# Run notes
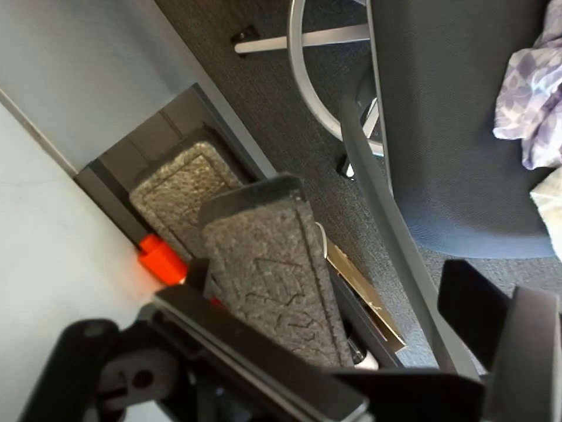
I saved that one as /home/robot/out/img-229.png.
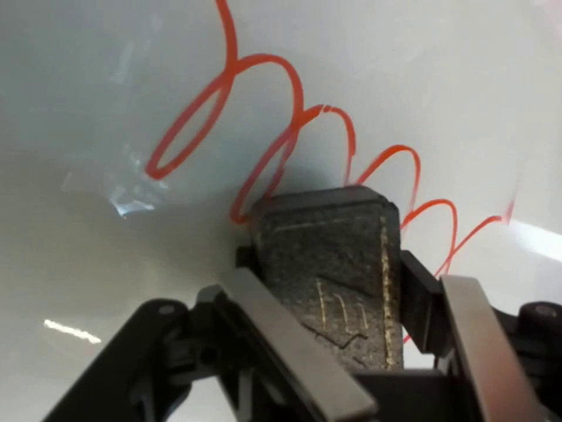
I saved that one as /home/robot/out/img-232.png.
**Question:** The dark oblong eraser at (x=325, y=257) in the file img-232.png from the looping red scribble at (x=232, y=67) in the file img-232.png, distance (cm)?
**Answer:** approximately 7.7cm

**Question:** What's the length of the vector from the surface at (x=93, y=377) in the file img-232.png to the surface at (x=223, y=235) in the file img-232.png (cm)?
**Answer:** approximately 8.7cm

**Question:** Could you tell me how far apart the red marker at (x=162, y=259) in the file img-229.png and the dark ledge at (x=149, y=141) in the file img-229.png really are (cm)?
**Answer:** approximately 6.1cm

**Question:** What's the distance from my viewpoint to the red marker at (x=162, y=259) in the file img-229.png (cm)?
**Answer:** approximately 21.7cm

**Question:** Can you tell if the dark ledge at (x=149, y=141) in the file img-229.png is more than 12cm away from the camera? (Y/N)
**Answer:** Y

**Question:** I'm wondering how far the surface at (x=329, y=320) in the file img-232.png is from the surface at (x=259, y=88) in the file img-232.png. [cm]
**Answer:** approximately 8.9cm

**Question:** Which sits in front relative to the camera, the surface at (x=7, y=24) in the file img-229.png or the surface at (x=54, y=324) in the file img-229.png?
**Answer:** the surface at (x=54, y=324) in the file img-229.png

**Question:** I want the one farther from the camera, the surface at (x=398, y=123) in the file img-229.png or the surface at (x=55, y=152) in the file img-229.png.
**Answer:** the surface at (x=398, y=123) in the file img-229.png

